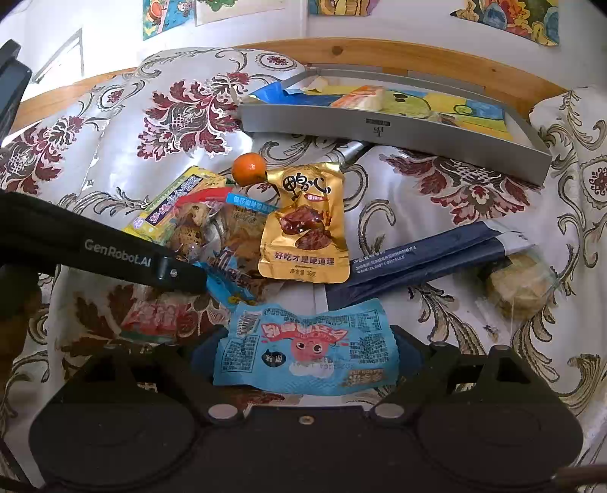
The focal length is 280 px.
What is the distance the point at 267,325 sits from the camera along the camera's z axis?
130 millimetres

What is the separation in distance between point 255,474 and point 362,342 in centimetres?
9.1

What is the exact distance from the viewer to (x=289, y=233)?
0.655 feet

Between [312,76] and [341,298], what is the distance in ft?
1.42

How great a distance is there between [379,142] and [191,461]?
28.8cm

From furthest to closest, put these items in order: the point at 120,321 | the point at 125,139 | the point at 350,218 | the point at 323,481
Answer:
the point at 125,139 → the point at 350,218 → the point at 120,321 → the point at 323,481

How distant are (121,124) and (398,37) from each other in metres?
0.51

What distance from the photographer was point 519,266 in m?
0.15

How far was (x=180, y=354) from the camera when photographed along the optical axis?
3.54 inches

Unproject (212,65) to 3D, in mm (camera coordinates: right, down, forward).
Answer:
(-148, -307, 349)

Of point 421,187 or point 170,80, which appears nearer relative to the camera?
point 421,187

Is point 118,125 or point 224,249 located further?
point 118,125

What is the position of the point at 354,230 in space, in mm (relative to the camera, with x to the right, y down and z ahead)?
(36, -23, 210)

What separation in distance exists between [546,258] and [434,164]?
0.436 ft

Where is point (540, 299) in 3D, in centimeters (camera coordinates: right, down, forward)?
(15.5, 2.5, 13.9)

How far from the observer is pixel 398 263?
187 millimetres

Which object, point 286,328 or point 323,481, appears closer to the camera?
point 323,481

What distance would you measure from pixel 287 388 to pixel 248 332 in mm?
33

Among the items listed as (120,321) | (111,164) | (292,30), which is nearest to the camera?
(120,321)

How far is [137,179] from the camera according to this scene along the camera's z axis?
26.2 centimetres

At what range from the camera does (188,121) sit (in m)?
0.31

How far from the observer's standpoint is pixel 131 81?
1.004 ft

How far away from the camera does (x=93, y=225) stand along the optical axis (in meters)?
0.07
